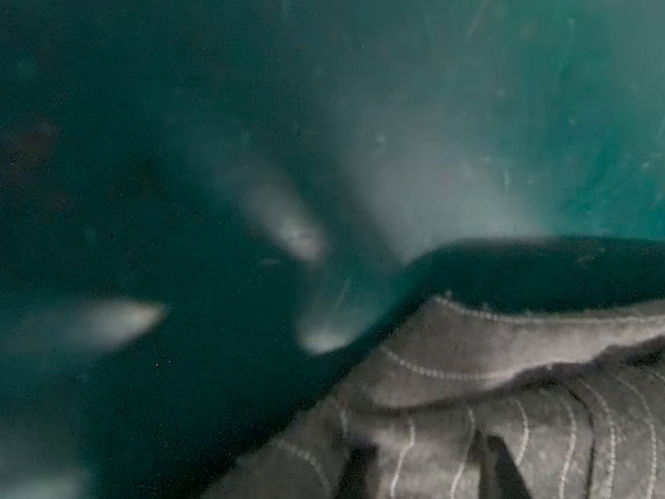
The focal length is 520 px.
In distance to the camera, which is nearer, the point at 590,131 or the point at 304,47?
the point at 304,47

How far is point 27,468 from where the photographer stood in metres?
0.082

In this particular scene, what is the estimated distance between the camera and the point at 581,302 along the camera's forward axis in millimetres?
122

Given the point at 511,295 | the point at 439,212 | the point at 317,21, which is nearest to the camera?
the point at 317,21

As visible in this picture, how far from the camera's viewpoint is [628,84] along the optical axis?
8.4cm

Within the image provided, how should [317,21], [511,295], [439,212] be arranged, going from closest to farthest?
[317,21] < [439,212] < [511,295]

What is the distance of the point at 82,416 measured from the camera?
80 mm

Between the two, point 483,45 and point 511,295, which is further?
point 511,295

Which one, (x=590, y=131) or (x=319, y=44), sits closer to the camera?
(x=319, y=44)

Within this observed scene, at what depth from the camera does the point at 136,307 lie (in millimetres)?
73

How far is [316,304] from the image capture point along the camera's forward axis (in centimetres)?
8.5

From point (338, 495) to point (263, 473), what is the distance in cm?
1.3

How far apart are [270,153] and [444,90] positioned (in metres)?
0.025

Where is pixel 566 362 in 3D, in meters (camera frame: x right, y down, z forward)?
(0.054, 0.024, 0.116)

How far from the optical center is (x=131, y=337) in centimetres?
7.5

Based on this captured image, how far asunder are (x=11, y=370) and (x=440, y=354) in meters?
0.064

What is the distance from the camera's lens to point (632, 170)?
0.099 metres

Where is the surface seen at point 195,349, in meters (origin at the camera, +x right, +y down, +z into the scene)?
(-0.018, 0.012, 0.081)

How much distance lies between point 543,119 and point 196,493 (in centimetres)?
8.3

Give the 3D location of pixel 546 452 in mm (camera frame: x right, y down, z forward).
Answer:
(47, 41, 113)

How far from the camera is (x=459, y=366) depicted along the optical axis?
0.331 ft

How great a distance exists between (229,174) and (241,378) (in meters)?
0.034

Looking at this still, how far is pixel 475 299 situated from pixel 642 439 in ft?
0.206
